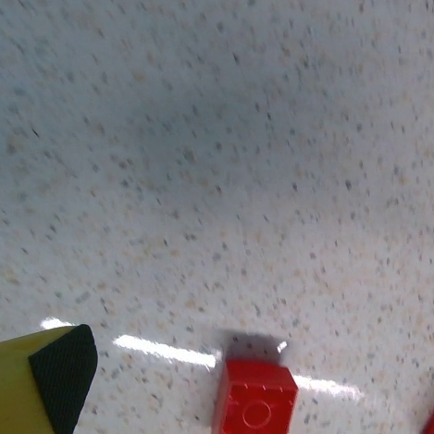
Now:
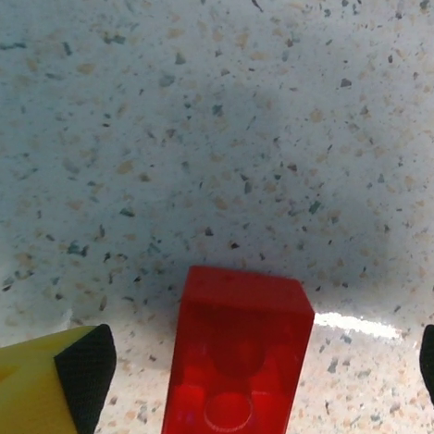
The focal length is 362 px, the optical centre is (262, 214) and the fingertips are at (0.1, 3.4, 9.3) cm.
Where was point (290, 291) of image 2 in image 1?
[283, 374]
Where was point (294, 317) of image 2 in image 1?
[285, 393]
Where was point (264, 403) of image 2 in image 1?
out of view
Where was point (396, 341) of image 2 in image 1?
[345, 402]
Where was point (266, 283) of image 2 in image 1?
[268, 370]
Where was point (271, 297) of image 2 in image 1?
[273, 380]
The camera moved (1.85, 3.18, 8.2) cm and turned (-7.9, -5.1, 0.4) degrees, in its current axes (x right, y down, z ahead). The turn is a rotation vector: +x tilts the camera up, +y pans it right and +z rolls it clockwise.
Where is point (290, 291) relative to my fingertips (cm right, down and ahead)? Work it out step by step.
In image 1: (283, 374)
Lens distortion: small, but there's too little parallax to triangulate reliably
Estimated depth ≈ 9.7 cm
Right of the camera = (x − centre x) × depth / focal length = (290 − 262) × 9.7 / 362 = 0.8 cm
Down from the camera = (y − centre y) × depth / focal length = (291 − 214) × 9.7 / 362 = 2.1 cm
From the fingertips = (right, down, depth) − fingertips = (0.8, 2.1, 9.7) − (0.1, 3.4, 9.3) = (0.7, -1.3, 0.4) cm
Between the fingers? maybe
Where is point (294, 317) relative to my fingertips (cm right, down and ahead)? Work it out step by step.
In image 1: (285, 393)
Lens distortion: small
With the camera's turn undone = (285, 393) rotated by (7.9, 5.1, -0.4) degrees = (317, 336)
Parallax in x = 317 − 294 = 23 px
Pixels from centre = 317 − 262 = 55 px
Depth = (focal length × move right − pixels from centre × move ahead) / parallax = (362 × 1.85 − 55 × 8.2) / 23 = (669.7 − 451) / 23 = 218.7 / 23 = 9.5 cm
Right of the camera = (x − centre x) × depth / focal length = (294 − 262) × 9.5 / 362 = 0.8 cm
Down from the camera = (y − centre y) × depth / focal length = (317 − 214) × 9.5 / 362 = 2.7 cm
From the fingertips = (right, down, depth) − fingertips = (0.8, 2.7, 9.5) − (0.1, 3.4, 9.3) = (0.7, -0.7, 0.2) cm
Between the fingers? maybe
